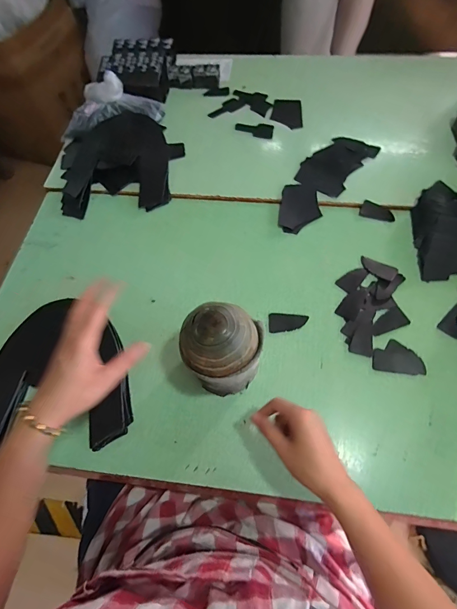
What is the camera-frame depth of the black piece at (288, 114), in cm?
80.0
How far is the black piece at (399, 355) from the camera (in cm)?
52.5
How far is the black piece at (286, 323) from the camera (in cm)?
56.9
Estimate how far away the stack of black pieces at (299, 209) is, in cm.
66.4
